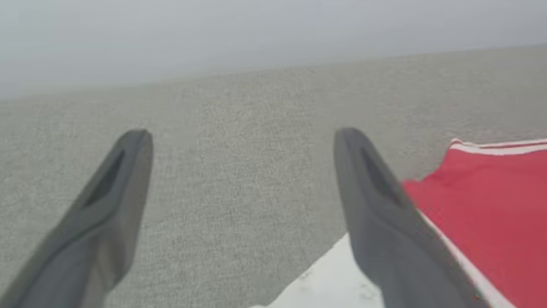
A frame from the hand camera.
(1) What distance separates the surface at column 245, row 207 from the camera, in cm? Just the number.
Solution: 27.7
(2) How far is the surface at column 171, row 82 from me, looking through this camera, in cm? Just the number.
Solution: 41.3
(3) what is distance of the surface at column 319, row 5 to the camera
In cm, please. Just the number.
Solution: 54.5
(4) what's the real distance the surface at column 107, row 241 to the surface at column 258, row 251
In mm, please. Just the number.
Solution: 180
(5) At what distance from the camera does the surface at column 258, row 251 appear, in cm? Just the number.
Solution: 25.3
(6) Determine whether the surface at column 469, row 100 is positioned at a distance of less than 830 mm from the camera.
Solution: yes
